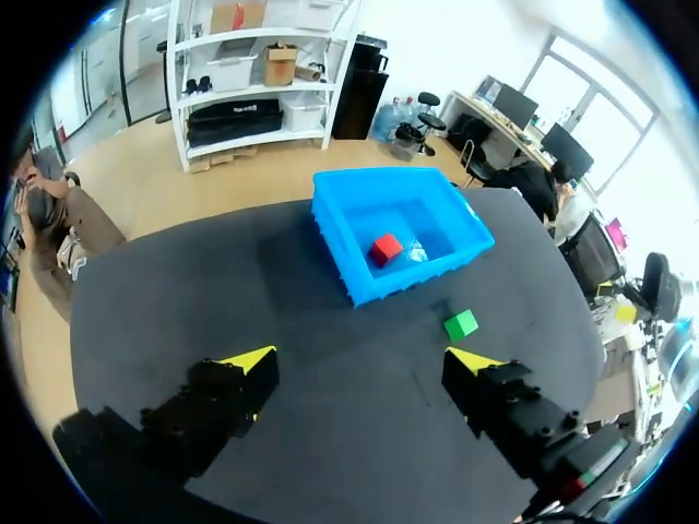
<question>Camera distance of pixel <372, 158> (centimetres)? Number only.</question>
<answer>174.3</answer>
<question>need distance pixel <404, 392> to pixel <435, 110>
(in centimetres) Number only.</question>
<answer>269.5</answer>
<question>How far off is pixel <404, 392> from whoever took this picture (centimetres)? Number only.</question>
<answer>23.1</answer>
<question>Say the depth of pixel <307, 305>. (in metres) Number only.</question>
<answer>0.259</answer>
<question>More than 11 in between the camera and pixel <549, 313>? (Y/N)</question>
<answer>Y</answer>
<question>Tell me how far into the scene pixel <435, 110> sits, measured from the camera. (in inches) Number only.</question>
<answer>79.1</answer>
